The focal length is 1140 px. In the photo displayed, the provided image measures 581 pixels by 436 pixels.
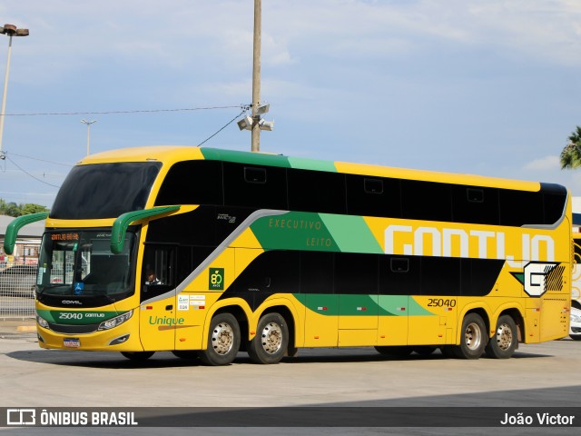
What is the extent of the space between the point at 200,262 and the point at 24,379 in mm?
4894

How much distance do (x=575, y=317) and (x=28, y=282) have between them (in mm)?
17442

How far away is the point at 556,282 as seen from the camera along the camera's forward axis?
28609mm

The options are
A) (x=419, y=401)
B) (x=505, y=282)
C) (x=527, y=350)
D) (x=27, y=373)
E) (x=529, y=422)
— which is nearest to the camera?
(x=529, y=422)

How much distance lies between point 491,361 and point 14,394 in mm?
13878

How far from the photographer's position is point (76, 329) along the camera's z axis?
20812mm

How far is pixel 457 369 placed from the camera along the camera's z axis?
76.3 feet

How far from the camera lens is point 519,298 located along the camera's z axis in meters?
27.7

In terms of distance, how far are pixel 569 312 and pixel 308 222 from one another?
8.99 meters

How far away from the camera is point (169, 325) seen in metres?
21.1

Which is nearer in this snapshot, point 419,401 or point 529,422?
point 529,422

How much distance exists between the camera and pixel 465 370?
23000mm

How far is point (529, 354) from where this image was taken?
30016 mm

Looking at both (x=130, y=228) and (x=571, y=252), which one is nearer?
(x=130, y=228)

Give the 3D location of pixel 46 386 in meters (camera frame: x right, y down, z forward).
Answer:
(-3.54, 2.44, 16.59)

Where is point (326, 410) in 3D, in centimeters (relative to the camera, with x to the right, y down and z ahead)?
(44, 237, 1413)

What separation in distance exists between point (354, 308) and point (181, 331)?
4.46 metres

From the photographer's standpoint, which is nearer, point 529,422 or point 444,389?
point 529,422

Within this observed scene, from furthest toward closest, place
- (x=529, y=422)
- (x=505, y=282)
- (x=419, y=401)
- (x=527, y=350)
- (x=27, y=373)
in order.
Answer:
1. (x=527, y=350)
2. (x=505, y=282)
3. (x=27, y=373)
4. (x=419, y=401)
5. (x=529, y=422)

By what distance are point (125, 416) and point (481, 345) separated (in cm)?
1554

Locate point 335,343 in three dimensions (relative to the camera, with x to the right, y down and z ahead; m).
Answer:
(0.94, 2.62, 23.84)

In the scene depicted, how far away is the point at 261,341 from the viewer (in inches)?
896

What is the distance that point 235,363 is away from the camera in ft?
75.6
